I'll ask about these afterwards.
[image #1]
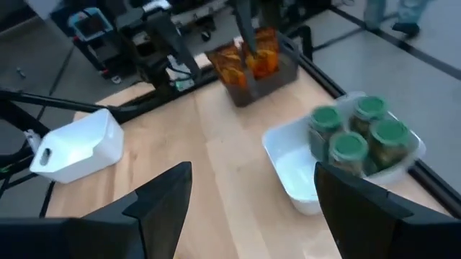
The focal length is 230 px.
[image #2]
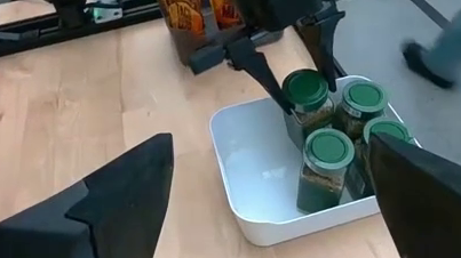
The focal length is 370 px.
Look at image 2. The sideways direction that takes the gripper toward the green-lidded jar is right.
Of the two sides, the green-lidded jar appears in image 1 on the right.
